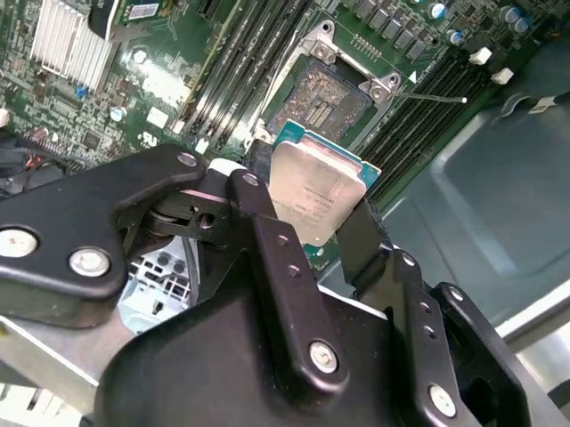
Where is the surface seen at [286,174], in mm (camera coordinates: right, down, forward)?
(1, -15, 143)

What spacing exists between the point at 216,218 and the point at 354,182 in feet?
0.215

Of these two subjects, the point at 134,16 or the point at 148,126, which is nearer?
the point at 134,16

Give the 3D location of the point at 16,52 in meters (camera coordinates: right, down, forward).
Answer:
(-0.180, -0.107, 0.236)

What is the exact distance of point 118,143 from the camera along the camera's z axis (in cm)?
26.9

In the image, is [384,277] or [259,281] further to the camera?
[384,277]

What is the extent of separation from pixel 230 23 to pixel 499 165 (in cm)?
18.5

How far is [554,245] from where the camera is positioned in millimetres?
154

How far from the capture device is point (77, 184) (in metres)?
0.075

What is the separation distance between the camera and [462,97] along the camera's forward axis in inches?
9.35

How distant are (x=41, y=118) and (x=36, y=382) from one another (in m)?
0.261

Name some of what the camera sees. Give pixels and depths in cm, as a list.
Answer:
- open socket (334,99): 24.1 cm
- cpu (316,197): 14.9 cm

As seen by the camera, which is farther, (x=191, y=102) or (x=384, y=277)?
(x=191, y=102)

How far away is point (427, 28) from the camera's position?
21.8cm

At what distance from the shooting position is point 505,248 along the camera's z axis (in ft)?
0.572

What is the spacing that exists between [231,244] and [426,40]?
20.0 centimetres

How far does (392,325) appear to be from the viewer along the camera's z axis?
0.294ft

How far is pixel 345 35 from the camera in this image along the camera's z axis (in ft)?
0.728
